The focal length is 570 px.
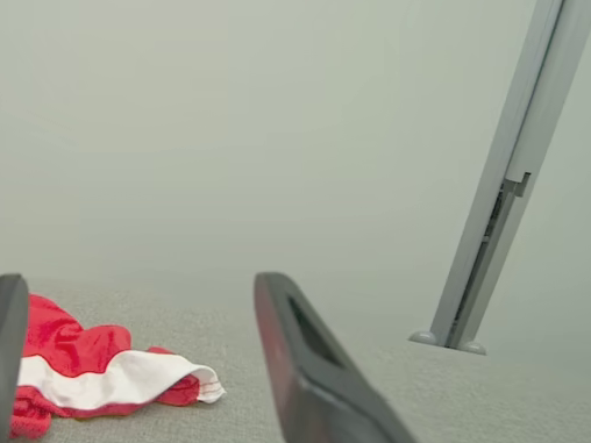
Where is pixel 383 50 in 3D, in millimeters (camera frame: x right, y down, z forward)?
(112, -230, 828)

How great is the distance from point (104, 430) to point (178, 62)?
0.61 metres

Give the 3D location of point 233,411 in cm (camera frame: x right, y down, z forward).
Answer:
(-4.1, 12.8, 37.9)

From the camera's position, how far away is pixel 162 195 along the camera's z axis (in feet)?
2.85

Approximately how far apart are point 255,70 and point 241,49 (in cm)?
3.5

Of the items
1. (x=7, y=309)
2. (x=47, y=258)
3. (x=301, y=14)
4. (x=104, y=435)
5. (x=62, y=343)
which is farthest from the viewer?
(x=47, y=258)

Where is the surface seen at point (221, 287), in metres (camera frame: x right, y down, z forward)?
(-0.119, 0.107, 0.913)

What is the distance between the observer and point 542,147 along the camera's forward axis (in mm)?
868

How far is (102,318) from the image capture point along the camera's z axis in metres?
0.48

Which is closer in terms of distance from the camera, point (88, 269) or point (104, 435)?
point (104, 435)

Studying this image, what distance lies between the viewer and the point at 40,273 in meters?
0.90

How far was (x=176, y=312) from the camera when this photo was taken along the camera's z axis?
524mm

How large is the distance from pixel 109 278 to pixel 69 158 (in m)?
0.21

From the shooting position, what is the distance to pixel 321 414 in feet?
0.26

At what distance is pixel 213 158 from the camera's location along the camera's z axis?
85.7 cm

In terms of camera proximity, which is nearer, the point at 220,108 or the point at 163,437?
the point at 163,437

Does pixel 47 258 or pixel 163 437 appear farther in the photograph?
pixel 47 258

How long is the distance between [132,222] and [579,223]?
25.30 inches

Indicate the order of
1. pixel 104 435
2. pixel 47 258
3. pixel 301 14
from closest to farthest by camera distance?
pixel 104 435, pixel 301 14, pixel 47 258

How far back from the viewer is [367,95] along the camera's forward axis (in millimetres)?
842

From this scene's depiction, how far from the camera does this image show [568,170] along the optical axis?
34.55 inches

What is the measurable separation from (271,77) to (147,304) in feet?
1.40

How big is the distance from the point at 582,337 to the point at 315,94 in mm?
538
